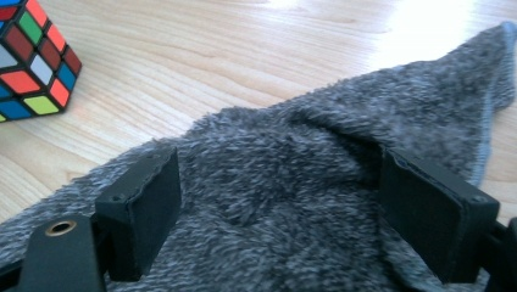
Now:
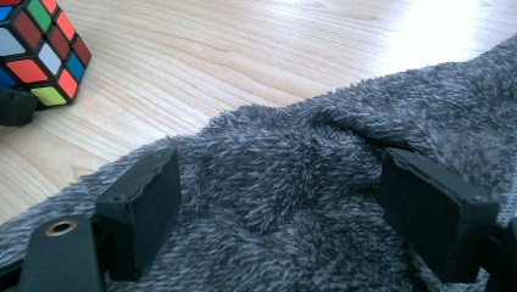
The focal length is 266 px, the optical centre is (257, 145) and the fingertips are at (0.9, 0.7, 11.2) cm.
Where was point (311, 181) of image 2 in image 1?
[288, 176]
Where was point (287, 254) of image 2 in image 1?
[263, 243]
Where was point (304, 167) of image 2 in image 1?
[280, 163]
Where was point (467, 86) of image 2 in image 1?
[433, 83]
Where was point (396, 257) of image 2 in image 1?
[369, 243]
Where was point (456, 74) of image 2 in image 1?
[424, 72]
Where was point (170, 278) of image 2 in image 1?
[158, 270]
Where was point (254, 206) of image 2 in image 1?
[234, 200]
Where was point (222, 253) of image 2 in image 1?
[206, 245]
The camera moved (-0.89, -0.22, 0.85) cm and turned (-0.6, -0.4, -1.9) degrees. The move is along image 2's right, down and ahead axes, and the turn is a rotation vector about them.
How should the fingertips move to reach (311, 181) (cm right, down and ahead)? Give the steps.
Same point in image 1: (288, 176)
Lens distortion: small
With the camera's turn undone = (288, 176) rotated by (0.6, 0.4, 1.9) degrees = (289, 174)
Parallax in x = 289 - 311 = -22 px
Pixels from centre = 289 - 257 = 32 px
Depth = (focal length * move right - pixels from centre * move ahead) / parallax = (266 * (-0.89) - 32 * 0.85) / (-22) = (-236.74 - 27.2) / (-22) = -263.94 / (-22) = 12.0 cm
Right of the camera = (x - centre x) * depth / focal length = (311 - 257) * 12.0 / 266 = 2.4 cm
Down from the camera = (y - centre y) * depth / focal length = (181 - 145) * 12.0 / 266 = 1.6 cm
Offset = (right, down, depth) - fingertips = (2.4, 1.6, 12.0) - (0.9, 0.7, 11.2) = (1.5, 0.9, 0.8) cm
Is that point where the fingertips would close? maybe
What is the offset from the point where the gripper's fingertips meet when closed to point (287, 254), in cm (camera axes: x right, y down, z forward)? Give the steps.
Same point in image 1: (263, 243)
Lens distortion: small
With the camera's turn undone = (263, 243) rotated by (0.6, 0.4, 1.9) degrees = (262, 240)
Parallax in x = 262 - 287 = -25 px
Pixels from centre = 262 - 257 = 5 px
Depth = (focal length * move right - pixels from centre * move ahead) / parallax = (266 * (-0.89) - 5 * 0.85) / (-25) = (-236.74 - 4.25) / (-25) = -240.99 / (-25) = 9.6 cm
Right of the camera = (x - centre x) * depth / focal length = (287 - 257) * 9.6 / 266 = 1.1 cm
Down from the camera = (y - centre y) * depth / focal length = (254 - 145) * 9.6 / 266 = 3.9 cm
Offset = (right, down, depth) - fingertips = (1.1, 3.9, 9.6) - (0.9, 0.7, 11.2) = (0.2, 3.2, -1.6) cm
Is that point where the fingertips would close? no
